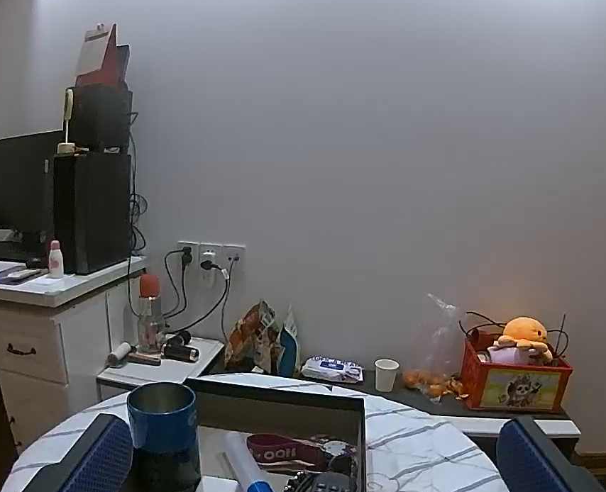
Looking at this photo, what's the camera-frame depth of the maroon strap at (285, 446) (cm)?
44.2 cm
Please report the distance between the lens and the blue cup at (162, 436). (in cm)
34.0 cm
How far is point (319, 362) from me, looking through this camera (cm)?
139.8 cm
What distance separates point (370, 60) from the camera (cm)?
129.8 cm
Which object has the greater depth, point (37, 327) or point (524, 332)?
Point (524, 332)
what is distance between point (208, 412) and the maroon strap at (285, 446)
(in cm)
12.4 cm
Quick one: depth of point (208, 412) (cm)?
51.3 cm
